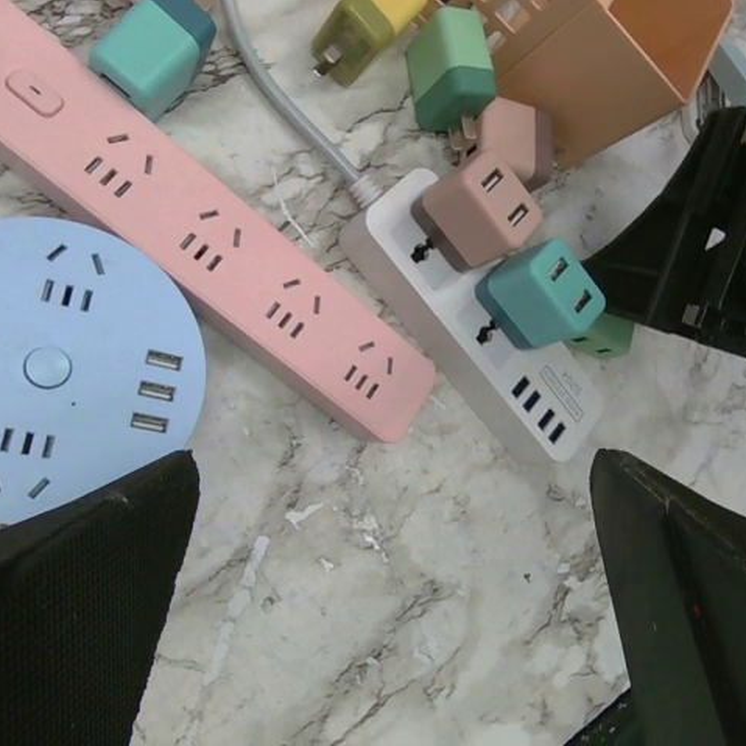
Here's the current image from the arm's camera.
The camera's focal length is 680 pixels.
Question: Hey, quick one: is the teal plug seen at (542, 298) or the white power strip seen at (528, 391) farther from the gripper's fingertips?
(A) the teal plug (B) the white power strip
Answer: (B)

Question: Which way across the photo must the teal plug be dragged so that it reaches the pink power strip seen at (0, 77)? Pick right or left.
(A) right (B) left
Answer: (B)

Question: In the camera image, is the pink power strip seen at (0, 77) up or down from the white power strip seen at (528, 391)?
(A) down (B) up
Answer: (B)

